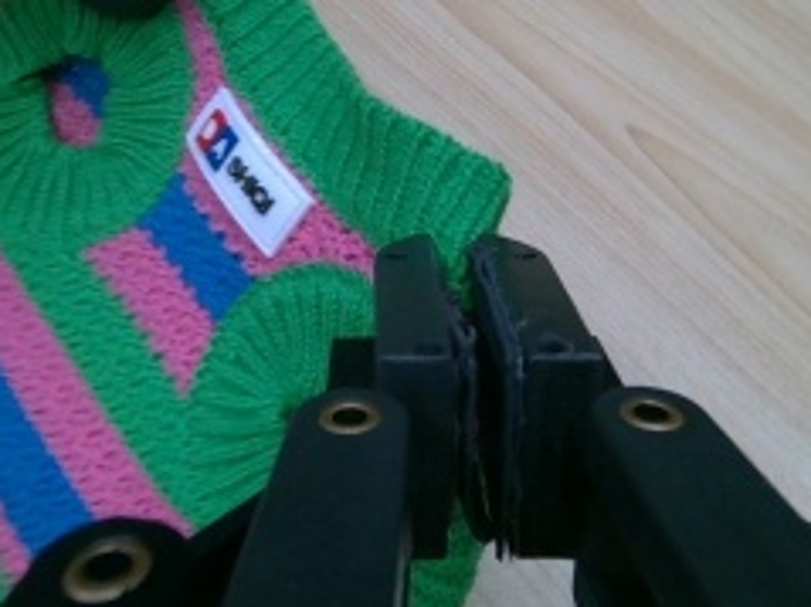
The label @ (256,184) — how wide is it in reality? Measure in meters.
approximately 0.013m

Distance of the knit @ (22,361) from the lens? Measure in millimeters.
approximately 156mm

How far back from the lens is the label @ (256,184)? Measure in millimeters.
approximately 143mm

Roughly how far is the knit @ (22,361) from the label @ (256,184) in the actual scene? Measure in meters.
approximately 0.065m

